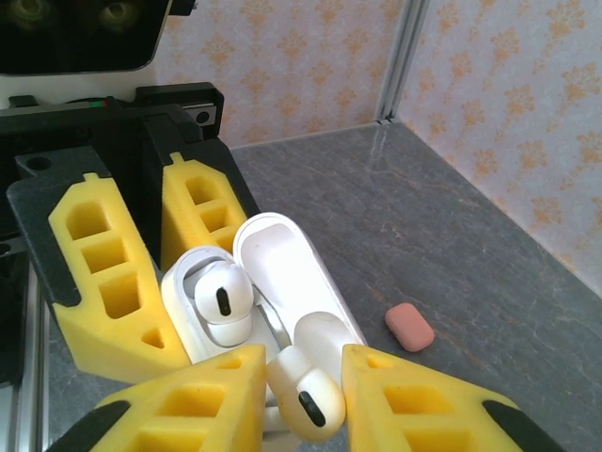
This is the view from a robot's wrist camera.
Is the open lid sitting left or right of the small salmon-pink rounded case near column 409, row 327 in the photo? Return JSON.
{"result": "left"}
Answer farther or closer: relative to the camera, which way must the open lid move to reach the small salmon-pink rounded case near column 409, row 327? Return JSON.
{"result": "farther"}
Gripper should avoid the open lid. Up or down in the image? Return JSON.
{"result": "down"}
